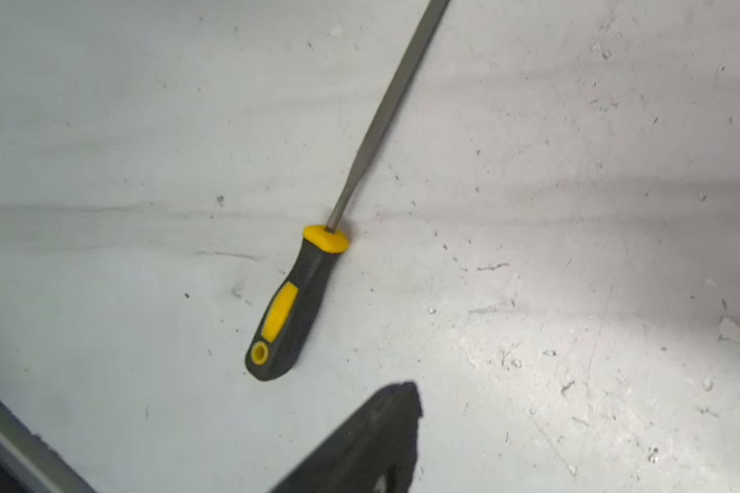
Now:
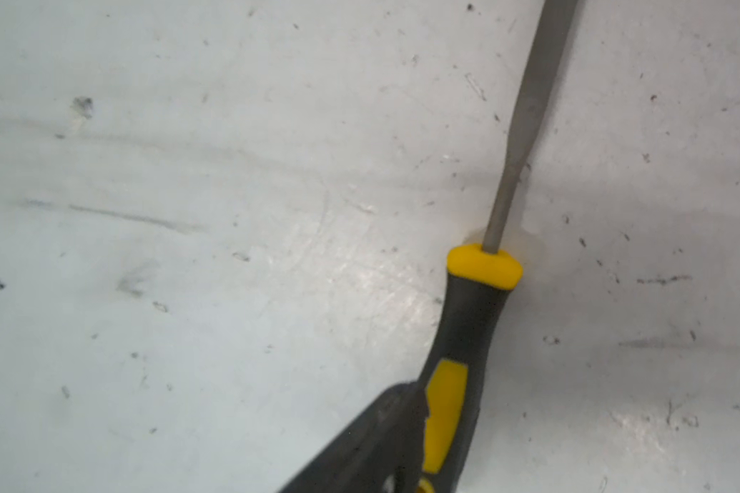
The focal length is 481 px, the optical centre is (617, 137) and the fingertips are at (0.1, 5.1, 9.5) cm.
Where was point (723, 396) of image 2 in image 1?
[536, 345]
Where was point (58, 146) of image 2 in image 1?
[210, 222]
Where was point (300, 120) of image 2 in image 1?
[306, 193]
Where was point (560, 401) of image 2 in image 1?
[438, 352]
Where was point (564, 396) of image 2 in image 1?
[440, 348]
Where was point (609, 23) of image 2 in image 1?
[451, 112]
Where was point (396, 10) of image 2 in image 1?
[347, 126]
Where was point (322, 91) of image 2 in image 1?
[316, 176]
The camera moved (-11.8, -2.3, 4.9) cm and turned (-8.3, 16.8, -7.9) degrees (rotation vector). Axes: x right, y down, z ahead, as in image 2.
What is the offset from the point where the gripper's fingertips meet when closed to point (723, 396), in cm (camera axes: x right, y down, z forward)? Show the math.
Match in image 1: (536, 345)
Lens distortion: small
Without the rotation = (536, 345) rotated by (8.3, -16.8, 7.9) degrees = (362, 260)
Parallax in x = 362 − 723 = -361 px
Pixels from centre = 362 − 617 = -255 px
Depth = (focal length × move right − pixels from centre × move ahead) / parallax = (481 × (-11.8) − (-255) × 4.9) / (-361) = (-5675.8 − (-1249.5)) / (-361) = -4426.3 / (-361) = 12.3 cm
Right of the camera ≈ 2.7 cm
Down from the camera ≈ 6.2 cm
From the fingertips = (right, down, depth) − fingertips = (2.7, 6.2, 12.3) − (0.1, 5.1, 9.5) = (2.6, 1.1, 2.8) cm
Between the fingers? no
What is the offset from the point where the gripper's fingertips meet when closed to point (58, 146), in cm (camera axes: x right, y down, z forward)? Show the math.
Match in image 1: (210, 222)
Lens distortion: small
Without the rotation = (210, 222) rotated by (8.3, -16.8, 7.9) degrees = (-125, 80)
Parallax in x = -125 − 58 = -183 px
Pixels from centre = -125 − 617 = -742 px
Depth = (focal length × move right − pixels from centre × move ahead) / parallax = (481 × (-11.8) − (-742) × 4.9) / (-183) = (-5675.8 − (-3635.8)) / (-183) = -2040 / (-183) = 11.1 cm
Right of the camera = (x − centre x) × depth / focal length = (58 − 617) × 11.1 / 481 = -12.9 cm
Down from the camera = (y − centre y) × depth / focal length = (146 − 137) × 11.1 / 481 = 0.2 cm
From the fingertips = (right, down, depth) − fingertips = (-12.9, 0.2, 11.1) − (0.1, 5.1, 9.5) = (-13.0, -4.9, 1.6) cm
Between the fingers? no
